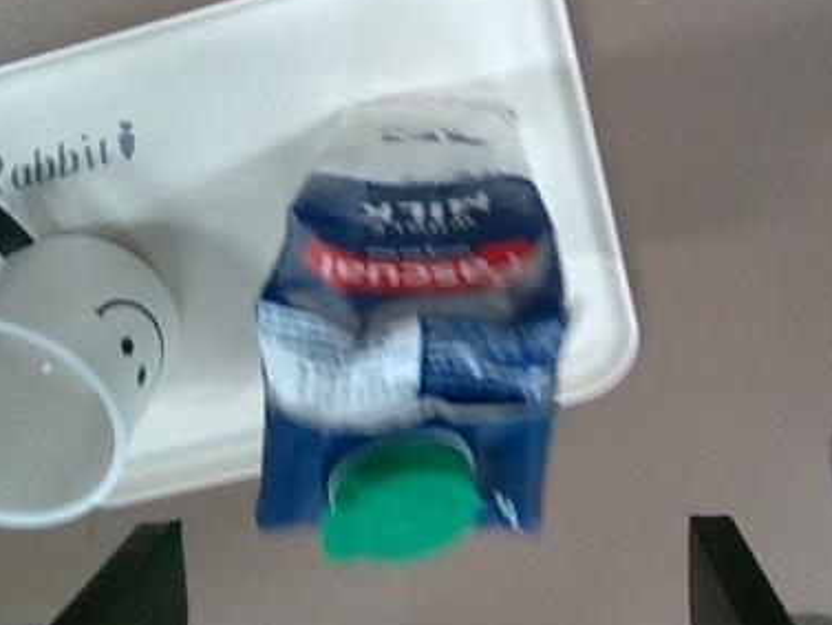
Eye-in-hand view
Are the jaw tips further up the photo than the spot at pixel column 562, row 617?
yes
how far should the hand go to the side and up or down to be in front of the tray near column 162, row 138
left: 13 centimeters; up: 7 centimeters
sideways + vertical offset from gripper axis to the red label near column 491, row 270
right: 1 centimeter; up: 4 centimeters
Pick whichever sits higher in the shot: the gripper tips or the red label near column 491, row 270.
the red label near column 491, row 270
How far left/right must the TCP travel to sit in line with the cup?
left: 20 centimeters
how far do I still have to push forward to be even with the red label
4 centimeters
